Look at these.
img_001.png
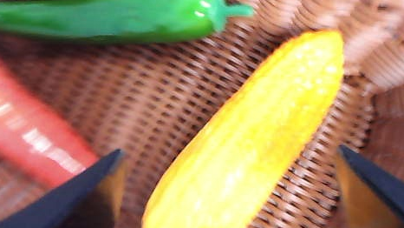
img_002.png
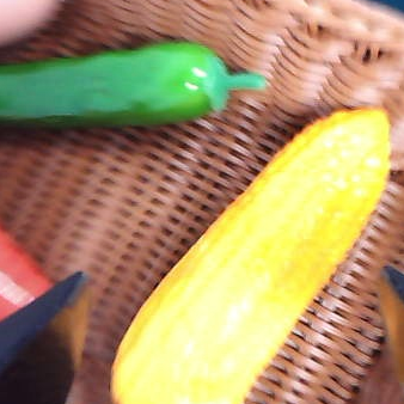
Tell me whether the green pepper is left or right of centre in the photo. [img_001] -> left
